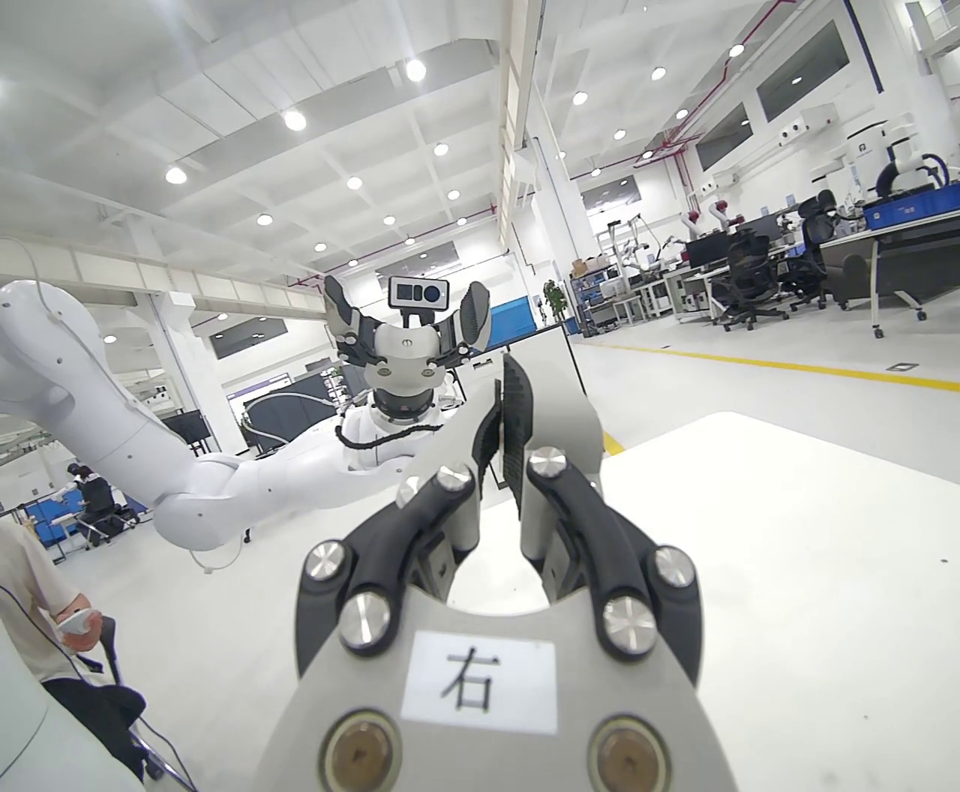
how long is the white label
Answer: 2.3 cm
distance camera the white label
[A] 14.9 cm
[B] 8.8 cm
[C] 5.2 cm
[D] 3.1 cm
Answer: C
